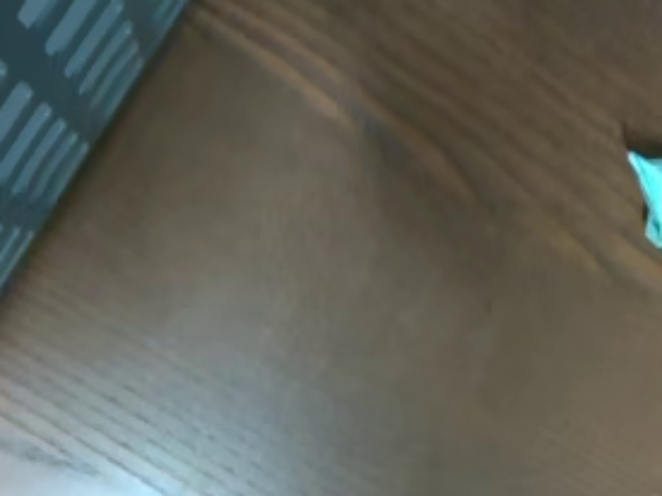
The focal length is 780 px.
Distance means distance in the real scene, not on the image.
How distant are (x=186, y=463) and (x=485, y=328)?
0.14 m

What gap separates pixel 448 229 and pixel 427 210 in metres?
0.01

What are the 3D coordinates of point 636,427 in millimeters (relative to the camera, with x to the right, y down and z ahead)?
(146, 86, 352)

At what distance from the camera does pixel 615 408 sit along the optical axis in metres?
0.35

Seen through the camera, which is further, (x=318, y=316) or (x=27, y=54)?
(x=318, y=316)

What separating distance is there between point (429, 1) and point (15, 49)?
0.20 metres

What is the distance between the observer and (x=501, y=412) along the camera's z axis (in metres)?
0.35

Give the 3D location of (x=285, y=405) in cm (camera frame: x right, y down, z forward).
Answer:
(-1.9, 6.9, 34.9)

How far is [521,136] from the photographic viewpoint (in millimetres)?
363

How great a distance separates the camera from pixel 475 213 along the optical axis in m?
0.36

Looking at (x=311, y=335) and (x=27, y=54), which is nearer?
(x=27, y=54)

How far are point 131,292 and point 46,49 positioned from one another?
0.429 feet

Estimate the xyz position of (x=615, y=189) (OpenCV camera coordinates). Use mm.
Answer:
(136, -29, 362)

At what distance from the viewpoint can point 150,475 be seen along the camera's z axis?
345mm

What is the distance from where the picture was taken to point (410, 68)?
364mm

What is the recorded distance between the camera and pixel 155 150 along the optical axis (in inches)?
14.09

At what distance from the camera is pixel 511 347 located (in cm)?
35.4

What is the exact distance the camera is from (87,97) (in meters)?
0.30

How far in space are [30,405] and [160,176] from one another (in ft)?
0.35

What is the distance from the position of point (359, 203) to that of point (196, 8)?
10.7 centimetres
